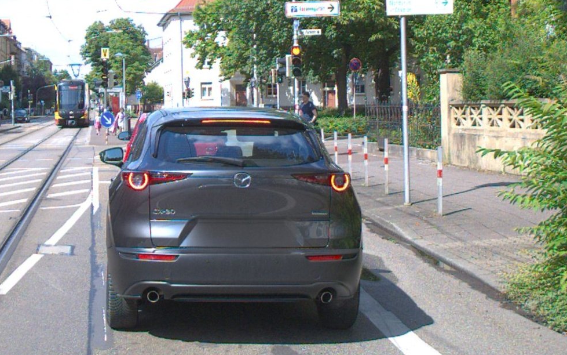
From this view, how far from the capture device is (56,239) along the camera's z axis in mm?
10942

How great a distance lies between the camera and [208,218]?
6020 mm

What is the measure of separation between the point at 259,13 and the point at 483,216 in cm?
3426

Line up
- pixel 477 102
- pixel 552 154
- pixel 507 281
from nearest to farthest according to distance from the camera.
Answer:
pixel 552 154 → pixel 507 281 → pixel 477 102

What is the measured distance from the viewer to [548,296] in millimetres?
7720

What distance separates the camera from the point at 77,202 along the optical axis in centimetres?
1521

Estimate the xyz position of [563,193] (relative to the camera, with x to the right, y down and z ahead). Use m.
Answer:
(2.06, 0.10, 7.22)

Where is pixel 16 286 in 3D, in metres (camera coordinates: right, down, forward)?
(-2.29, 0.90, 7.94)

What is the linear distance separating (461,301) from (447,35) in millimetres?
14472

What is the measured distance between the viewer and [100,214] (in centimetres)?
1362

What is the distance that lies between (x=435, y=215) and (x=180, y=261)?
752 cm

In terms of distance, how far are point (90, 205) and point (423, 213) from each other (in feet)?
17.3

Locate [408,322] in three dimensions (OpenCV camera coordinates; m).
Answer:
(0.91, 1.02, 7.15)

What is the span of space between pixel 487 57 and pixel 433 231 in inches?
398

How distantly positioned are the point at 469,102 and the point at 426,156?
9.52 feet

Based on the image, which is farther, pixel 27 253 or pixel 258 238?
pixel 27 253

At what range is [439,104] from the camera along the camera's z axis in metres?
23.1

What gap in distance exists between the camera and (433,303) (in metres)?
7.92

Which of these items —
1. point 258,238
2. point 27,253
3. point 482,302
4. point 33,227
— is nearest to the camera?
point 258,238

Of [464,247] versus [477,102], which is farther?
[477,102]

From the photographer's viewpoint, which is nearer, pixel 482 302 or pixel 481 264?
pixel 482 302

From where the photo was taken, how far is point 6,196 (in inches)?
625

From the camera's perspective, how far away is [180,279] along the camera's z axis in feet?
19.7
